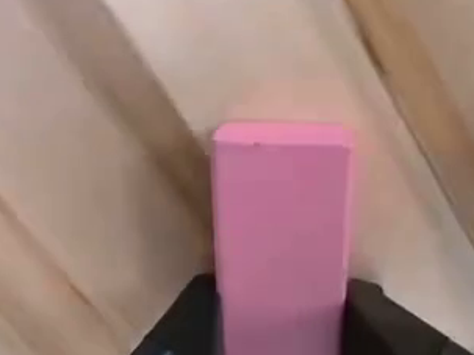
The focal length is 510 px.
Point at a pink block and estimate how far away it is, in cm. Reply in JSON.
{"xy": [279, 219], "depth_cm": 8.2}
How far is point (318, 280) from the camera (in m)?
0.086
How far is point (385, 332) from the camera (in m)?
0.079
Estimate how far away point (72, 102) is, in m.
0.088
